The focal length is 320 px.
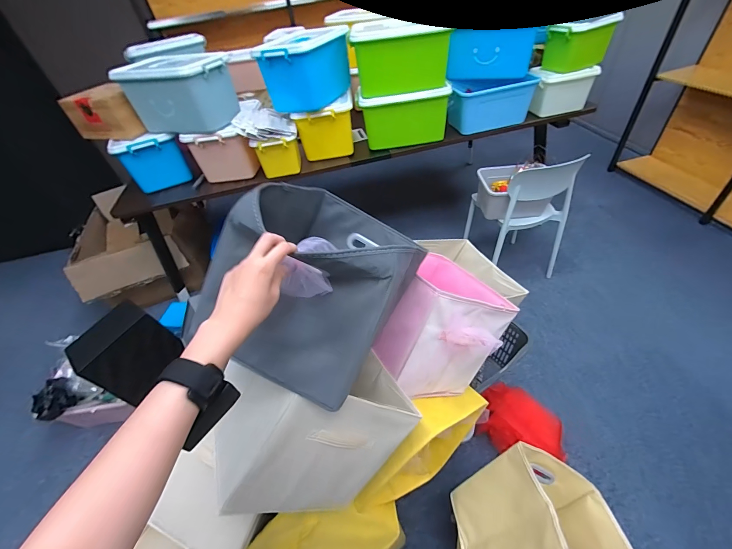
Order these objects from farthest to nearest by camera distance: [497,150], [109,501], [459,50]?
1. [497,150]
2. [459,50]
3. [109,501]

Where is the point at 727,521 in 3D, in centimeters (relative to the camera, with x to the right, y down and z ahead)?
(114.4, 78.0, 100.8)

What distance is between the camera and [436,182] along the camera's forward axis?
2707 mm

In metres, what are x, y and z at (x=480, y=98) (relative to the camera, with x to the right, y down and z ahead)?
(0.521, -0.804, 1.452)

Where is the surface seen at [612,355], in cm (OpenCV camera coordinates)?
(111.8, 36.5, 144.5)

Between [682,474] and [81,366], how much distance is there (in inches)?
84.32

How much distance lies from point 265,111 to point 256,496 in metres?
1.45

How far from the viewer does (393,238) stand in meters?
0.70

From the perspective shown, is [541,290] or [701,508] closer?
[701,508]

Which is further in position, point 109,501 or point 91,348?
point 91,348

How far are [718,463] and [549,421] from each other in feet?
1.84

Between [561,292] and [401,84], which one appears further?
[561,292]

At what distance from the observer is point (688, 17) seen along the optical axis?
175.4 cm

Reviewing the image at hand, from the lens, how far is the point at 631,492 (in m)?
1.09

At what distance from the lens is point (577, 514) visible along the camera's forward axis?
2.725 ft

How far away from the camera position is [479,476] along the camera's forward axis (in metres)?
0.86

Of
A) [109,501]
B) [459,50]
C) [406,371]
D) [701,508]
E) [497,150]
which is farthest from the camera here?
[497,150]

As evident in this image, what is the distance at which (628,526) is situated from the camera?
104.2 cm

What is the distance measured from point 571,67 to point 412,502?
190.7 centimetres

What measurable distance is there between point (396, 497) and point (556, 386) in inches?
37.16

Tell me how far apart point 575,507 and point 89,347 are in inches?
65.93

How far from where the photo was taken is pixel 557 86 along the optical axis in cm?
144.7

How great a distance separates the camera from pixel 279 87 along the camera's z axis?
125.7 cm
